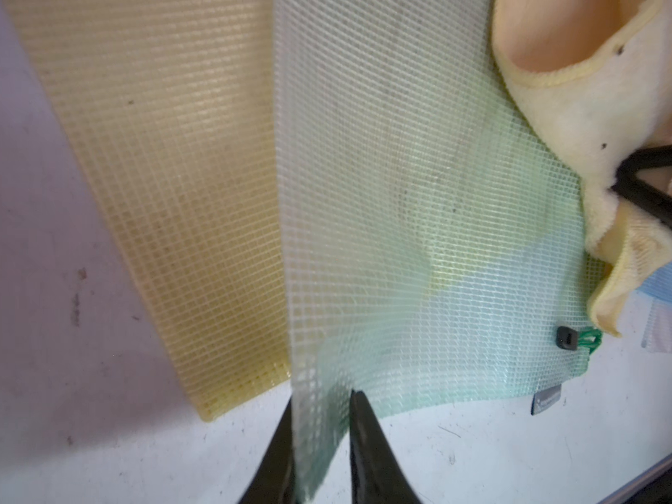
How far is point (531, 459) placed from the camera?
20.2 cm

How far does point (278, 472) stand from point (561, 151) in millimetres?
180

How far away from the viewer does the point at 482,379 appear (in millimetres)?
162

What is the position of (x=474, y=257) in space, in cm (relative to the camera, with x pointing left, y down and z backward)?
(-6.7, 0.3, -14.1)

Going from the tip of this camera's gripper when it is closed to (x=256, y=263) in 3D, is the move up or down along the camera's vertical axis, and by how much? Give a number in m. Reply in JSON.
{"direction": "up", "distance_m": 0.045}

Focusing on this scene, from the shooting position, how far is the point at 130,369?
0.312 ft

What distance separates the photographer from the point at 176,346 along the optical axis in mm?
100

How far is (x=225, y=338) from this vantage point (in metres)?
0.107

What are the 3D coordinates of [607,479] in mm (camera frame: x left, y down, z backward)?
(-231, 182, -253)

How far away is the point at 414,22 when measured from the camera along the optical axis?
0.107 meters

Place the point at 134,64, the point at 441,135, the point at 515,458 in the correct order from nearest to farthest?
1. the point at 134,64
2. the point at 441,135
3. the point at 515,458

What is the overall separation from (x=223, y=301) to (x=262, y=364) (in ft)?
0.100

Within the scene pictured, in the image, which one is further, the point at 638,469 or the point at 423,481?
the point at 638,469

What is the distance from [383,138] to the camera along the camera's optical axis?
0.355 ft

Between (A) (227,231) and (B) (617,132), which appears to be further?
(B) (617,132)

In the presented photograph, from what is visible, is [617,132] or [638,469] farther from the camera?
[638,469]

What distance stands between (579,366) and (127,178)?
0.279m

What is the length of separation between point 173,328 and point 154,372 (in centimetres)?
1.6

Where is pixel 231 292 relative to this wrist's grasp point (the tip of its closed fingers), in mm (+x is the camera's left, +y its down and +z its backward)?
(35, -35, -7)

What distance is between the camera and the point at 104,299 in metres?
0.089

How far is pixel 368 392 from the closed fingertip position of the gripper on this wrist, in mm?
36

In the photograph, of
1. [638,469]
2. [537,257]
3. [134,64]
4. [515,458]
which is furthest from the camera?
[638,469]

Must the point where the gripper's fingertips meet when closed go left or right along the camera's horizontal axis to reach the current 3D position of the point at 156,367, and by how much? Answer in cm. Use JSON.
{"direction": "left", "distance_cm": 6.0}

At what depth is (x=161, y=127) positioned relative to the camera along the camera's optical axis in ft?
0.276

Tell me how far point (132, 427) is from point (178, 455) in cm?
2.1

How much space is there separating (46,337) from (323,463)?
3.64 inches

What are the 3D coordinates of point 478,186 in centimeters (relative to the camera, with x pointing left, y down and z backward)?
(-6.5, -2.8, -13.3)
